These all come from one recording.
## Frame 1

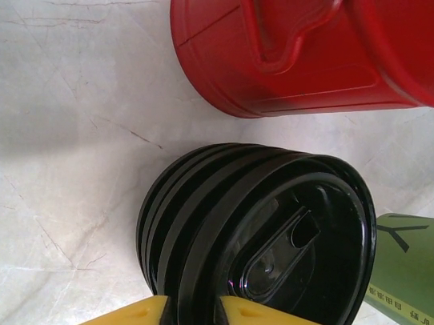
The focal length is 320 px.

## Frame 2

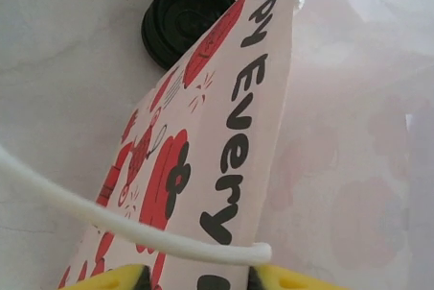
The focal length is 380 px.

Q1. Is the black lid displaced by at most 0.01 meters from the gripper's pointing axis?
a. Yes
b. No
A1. b. No

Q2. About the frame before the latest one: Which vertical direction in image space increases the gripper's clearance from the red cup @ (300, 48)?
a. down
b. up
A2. a. down

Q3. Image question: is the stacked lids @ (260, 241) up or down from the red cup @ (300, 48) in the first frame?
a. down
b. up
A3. a. down

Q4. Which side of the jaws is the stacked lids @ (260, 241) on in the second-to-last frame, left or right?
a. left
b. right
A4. b. right

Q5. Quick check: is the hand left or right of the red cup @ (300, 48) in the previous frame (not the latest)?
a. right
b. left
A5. b. left

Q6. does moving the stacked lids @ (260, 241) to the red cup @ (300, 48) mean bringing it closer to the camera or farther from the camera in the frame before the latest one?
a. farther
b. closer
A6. b. closer

